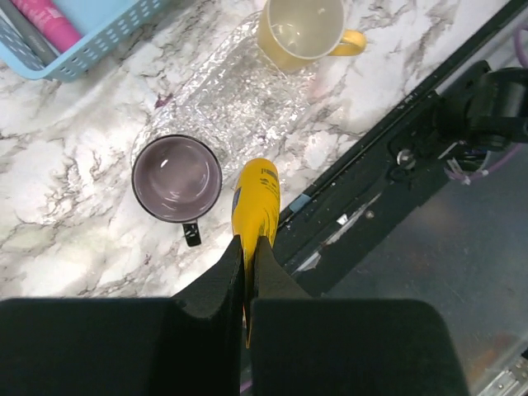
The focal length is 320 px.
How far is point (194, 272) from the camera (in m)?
0.439
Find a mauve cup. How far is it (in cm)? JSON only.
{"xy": [176, 171], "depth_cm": 40.0}
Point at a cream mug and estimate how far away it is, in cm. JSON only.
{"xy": [299, 32], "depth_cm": 40.3}
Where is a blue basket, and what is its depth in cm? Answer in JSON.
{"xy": [105, 22], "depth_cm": 29.4}
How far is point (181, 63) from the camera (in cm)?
39.0
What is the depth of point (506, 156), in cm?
51.4
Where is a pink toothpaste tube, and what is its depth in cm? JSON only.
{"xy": [43, 12], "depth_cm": 32.6}
